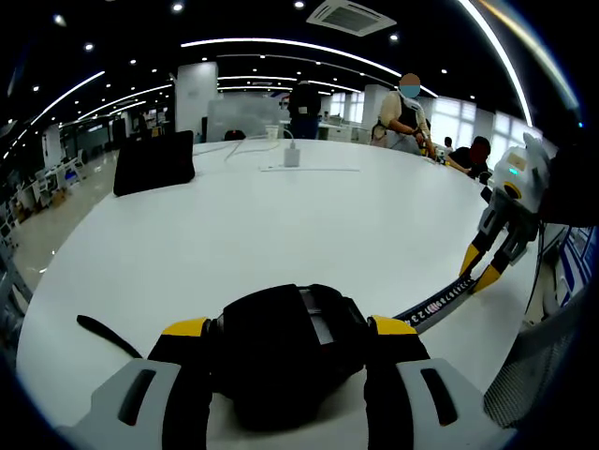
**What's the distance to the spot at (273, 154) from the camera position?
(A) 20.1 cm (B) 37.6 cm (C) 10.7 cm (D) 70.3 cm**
D

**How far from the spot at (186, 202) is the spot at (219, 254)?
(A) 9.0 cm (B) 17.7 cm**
B

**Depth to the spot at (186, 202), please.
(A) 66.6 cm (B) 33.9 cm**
B

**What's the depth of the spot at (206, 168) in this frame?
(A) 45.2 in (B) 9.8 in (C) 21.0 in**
C

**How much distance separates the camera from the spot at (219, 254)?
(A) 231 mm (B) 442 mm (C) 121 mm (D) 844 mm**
A

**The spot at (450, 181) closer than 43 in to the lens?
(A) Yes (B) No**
A

